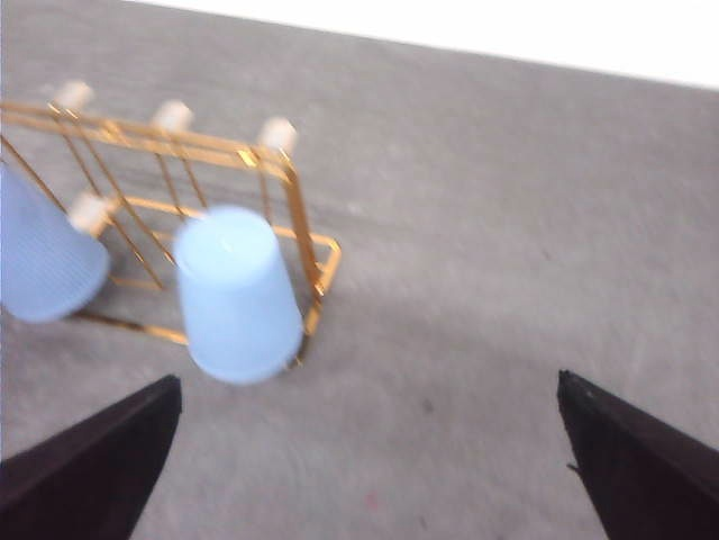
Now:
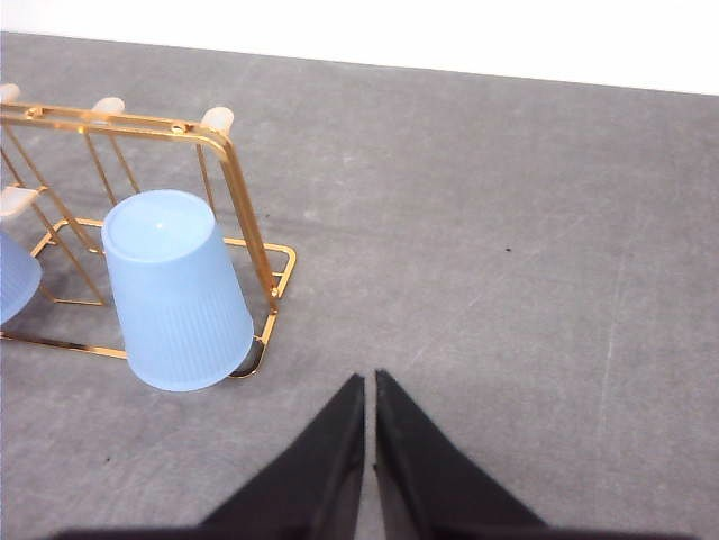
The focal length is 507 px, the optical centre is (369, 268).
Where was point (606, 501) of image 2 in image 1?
hidden
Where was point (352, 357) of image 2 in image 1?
[388, 353]
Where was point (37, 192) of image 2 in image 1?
[112, 198]
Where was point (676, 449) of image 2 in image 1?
hidden
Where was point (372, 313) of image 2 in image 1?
[410, 312]
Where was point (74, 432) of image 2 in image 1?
hidden
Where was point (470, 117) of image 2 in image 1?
[519, 109]
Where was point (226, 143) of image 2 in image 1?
[288, 168]
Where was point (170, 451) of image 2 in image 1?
[222, 430]
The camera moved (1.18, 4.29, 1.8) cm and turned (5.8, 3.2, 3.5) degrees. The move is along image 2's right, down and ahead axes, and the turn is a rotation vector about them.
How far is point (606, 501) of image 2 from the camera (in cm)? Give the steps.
In image 1: hidden, so can't triangulate
Estimated depth ≈ 31.6 cm
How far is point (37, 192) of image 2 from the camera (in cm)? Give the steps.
In image 1: (112, 198)
Lens distortion: small
Without the rotation = (112, 198) rotated by (-5.8, -3.2, -3.5) degrees = (75, 265)
Disparity in y = 265 − 192 = 73 px
Pixels from centre = 265 − 268 = -3 px
Depth = (focal length × move down − pixels from centre × move ahead) ÷ disparity = (507 × 4.29 − (-3) × 1.8) ÷ 73 = (2175.03 − (-5.4)) ÷ 73 = 2180.43 ÷ 73 = 29.9 cm
